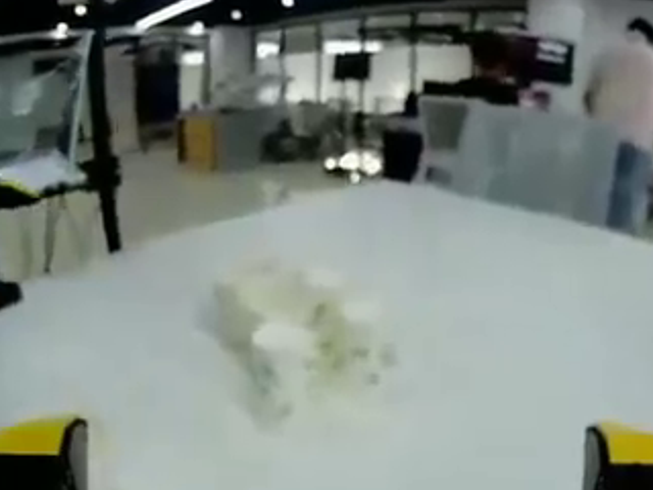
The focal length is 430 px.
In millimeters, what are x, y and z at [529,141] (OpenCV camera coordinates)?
(527, -266, 1011)

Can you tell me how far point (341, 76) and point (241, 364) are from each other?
4657mm

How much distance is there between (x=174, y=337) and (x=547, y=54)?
9.675 ft

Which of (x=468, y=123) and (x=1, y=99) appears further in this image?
(x=1, y=99)

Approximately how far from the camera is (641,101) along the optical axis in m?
1.623

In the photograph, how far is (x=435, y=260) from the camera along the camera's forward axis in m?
0.698

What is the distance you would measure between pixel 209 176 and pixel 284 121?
1.326m

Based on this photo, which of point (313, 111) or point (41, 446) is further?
point (313, 111)

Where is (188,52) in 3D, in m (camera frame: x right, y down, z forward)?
(-1.984, -2.764, 5.540)

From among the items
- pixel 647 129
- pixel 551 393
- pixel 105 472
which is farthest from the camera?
pixel 647 129

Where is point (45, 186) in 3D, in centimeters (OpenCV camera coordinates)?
(-44.4, -9.0, 57.5)

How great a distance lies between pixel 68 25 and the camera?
4936 mm

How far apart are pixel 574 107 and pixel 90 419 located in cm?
329.3

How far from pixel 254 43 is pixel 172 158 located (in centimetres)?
202.2

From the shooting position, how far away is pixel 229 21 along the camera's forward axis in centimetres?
573.9

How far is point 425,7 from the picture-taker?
5.284 m

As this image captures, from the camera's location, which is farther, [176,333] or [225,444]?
[176,333]

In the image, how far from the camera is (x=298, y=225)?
86.6 centimetres

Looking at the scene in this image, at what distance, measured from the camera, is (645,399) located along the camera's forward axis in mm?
335

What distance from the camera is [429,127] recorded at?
2.150 metres

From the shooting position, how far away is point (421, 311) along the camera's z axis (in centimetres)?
53.5

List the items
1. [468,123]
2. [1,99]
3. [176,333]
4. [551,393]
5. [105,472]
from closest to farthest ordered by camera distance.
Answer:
1. [105,472]
2. [551,393]
3. [176,333]
4. [468,123]
5. [1,99]

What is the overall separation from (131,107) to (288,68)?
2335mm
